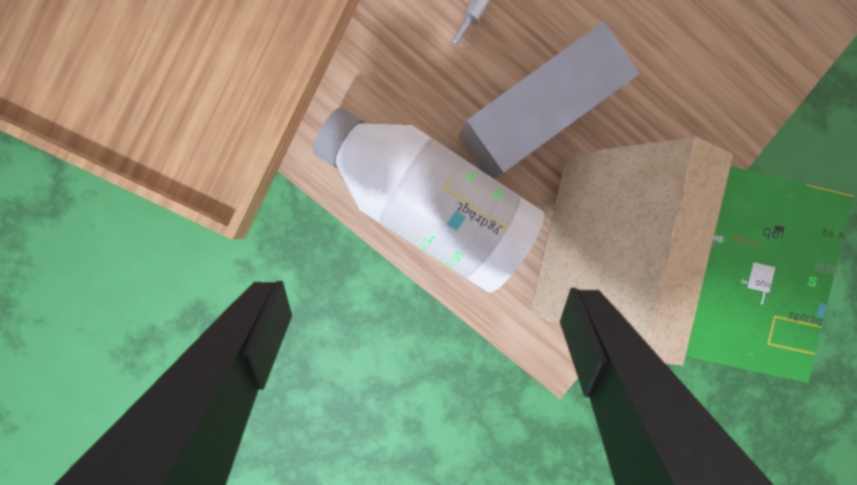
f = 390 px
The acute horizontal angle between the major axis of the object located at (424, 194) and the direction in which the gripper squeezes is 31°.
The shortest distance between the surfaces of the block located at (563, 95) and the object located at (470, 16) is 45 millimetres.
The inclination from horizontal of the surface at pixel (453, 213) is 7°.
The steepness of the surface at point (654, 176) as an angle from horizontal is 69°.
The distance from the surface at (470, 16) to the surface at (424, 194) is 125 millimetres.
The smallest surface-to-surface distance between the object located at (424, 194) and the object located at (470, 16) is 64 millimetres.
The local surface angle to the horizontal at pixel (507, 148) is 0°.
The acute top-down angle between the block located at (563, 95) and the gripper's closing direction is 37°.
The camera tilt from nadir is 3°.
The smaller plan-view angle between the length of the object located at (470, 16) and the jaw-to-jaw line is 58°.
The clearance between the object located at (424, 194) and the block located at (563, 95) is 4 millimetres.
